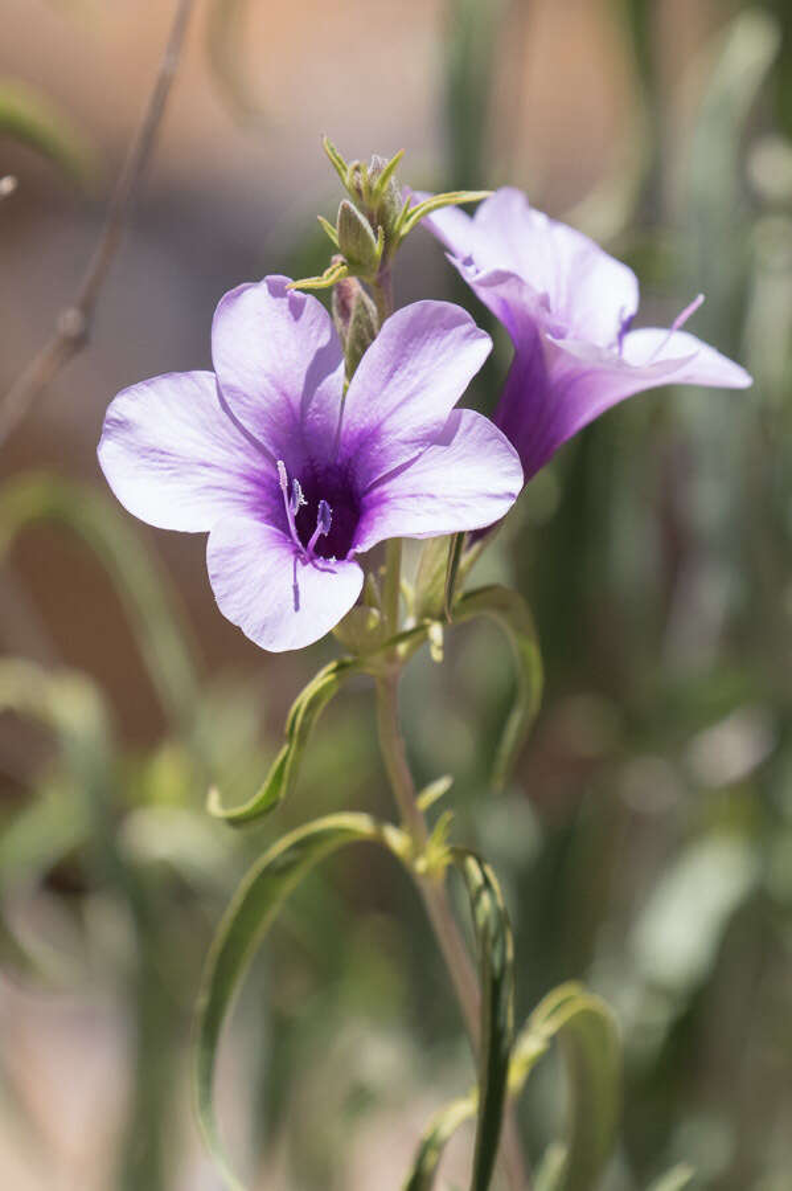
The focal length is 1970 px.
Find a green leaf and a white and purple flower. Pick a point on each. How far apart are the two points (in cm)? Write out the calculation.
Green leaf: pixel (522, 659), depth: about 17.3 cm
White and purple flower: pixel (310, 451), depth: about 15.7 cm
Offset in the image plane: about 2.5 cm
Depth offset = 17.3 - 15.7 = 1.6 cm
Total distance = sqrt(offset in the image plane^2 + depth offset^2) = sqrt(2.5^2 + 1.6^2) = 3.0 cm
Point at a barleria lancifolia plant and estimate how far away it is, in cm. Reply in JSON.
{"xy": [329, 561], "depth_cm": 14.7}
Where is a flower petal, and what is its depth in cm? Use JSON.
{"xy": [544, 264], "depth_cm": 17.1}
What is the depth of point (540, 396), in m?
0.163
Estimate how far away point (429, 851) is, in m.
0.169
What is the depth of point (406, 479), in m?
0.149
